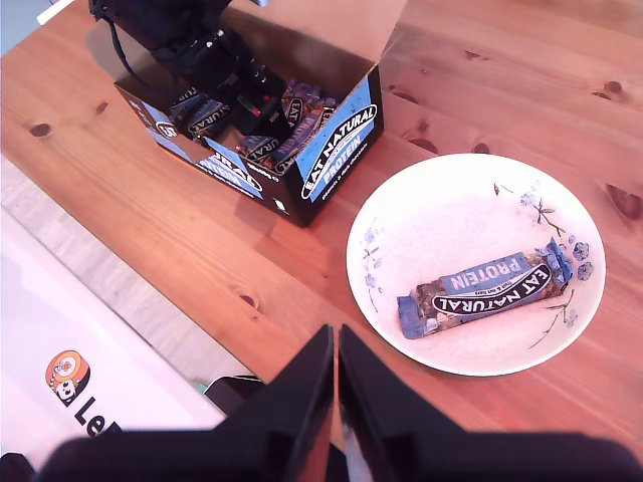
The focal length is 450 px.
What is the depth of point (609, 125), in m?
0.435
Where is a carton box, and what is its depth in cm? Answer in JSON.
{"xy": [327, 44], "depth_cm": 43.5}
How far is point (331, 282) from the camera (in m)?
0.409
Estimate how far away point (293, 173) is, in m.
0.369
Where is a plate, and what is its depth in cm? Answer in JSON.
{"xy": [454, 213], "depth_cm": 40.7}
